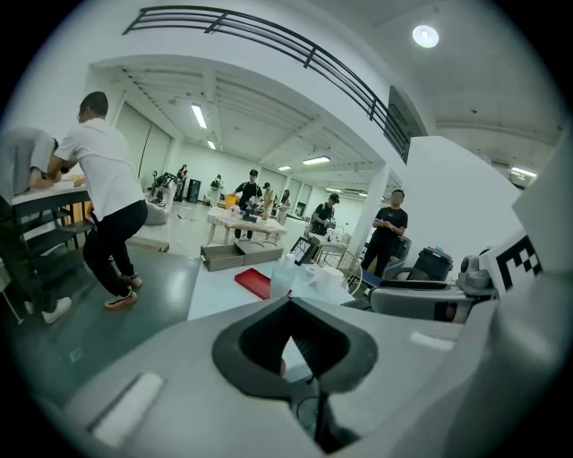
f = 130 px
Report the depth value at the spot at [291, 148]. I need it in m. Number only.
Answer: 3.434
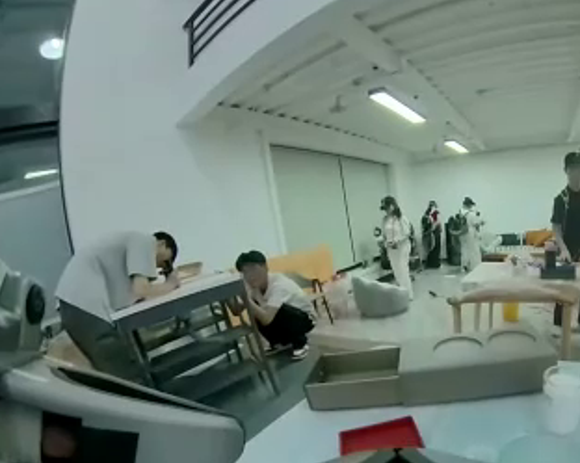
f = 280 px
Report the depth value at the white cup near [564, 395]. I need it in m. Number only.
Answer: 0.165
